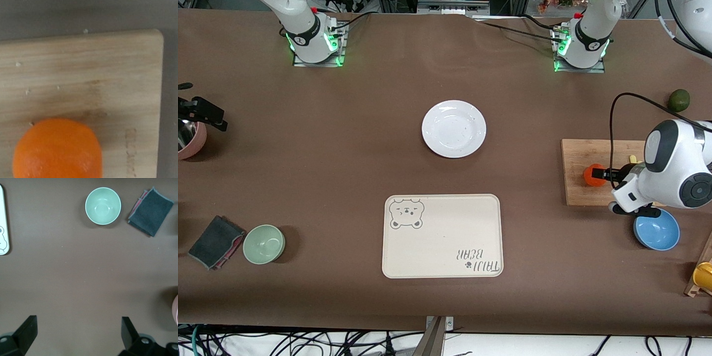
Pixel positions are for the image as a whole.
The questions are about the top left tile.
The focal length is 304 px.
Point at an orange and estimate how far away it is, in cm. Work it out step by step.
Pixel: (58, 161)
Opposite edges: (12, 163), (102, 163)
Span in the image = 102 − 12 = 90 px
Real span ≈ 7.1 cm
Depth = focal length × real span ÷ span in the image = 304 × 7.1 ÷ 90 = 24.0 cm
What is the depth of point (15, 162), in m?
0.242
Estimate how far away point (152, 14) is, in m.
0.237
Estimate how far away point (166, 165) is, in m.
0.311
